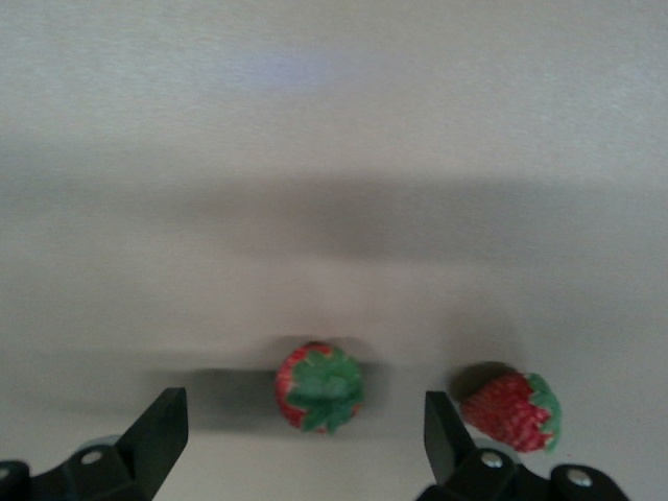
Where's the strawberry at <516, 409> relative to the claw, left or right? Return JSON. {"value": "right"}
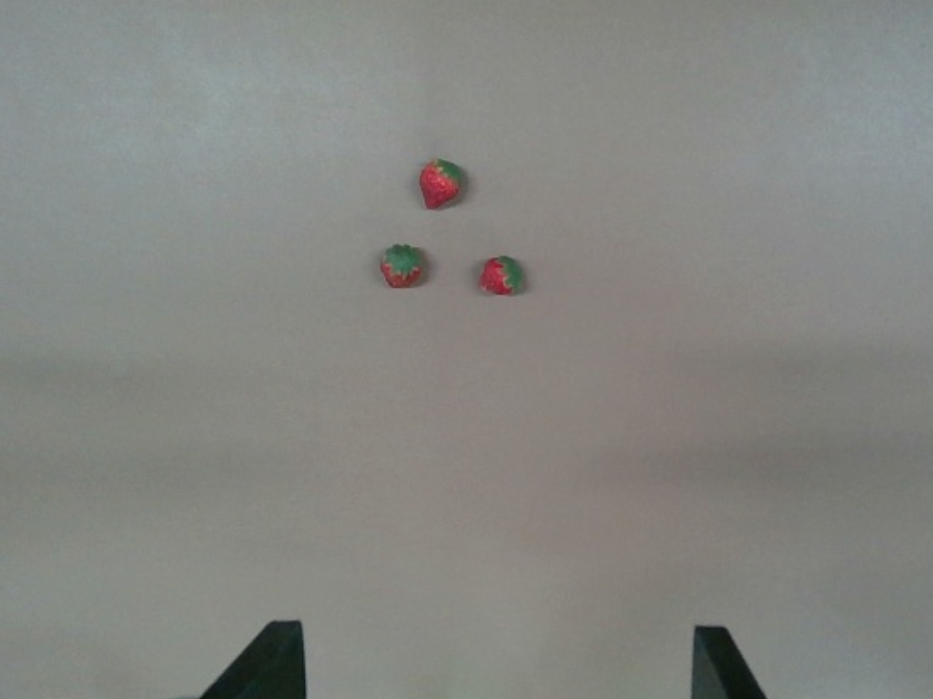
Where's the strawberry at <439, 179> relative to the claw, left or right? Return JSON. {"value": "left"}
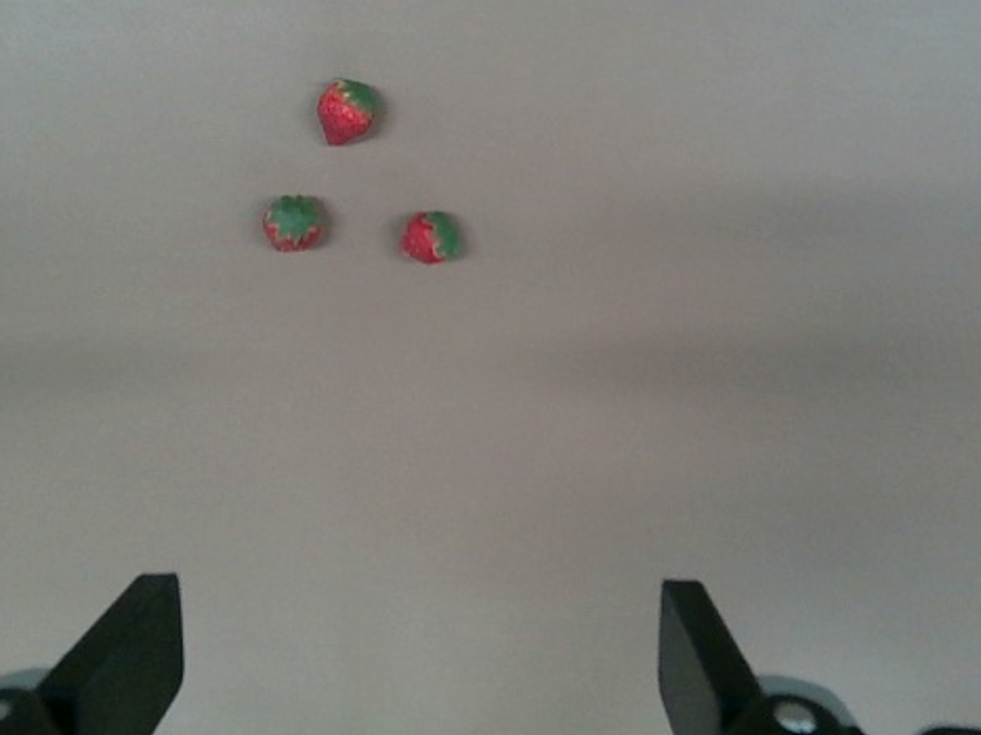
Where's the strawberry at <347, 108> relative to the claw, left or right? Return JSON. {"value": "left"}
